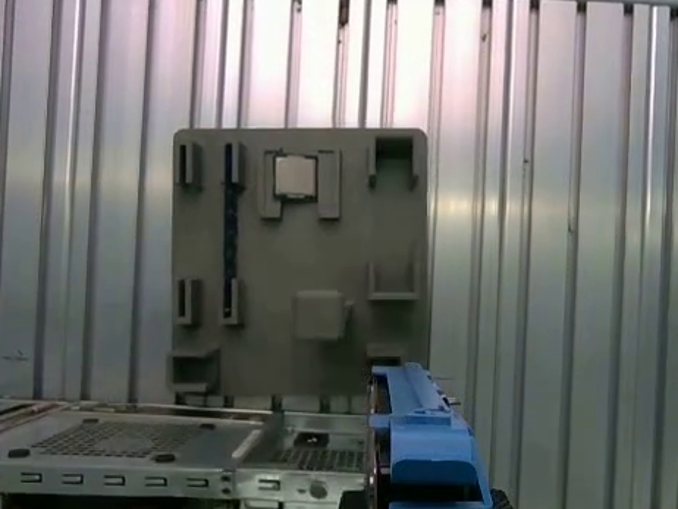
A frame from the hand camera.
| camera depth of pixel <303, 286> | 48 centimeters. |
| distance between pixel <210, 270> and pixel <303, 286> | 8 centimeters. |
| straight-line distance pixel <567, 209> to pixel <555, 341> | 11 centimeters. |
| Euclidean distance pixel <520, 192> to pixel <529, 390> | 16 centimeters. |
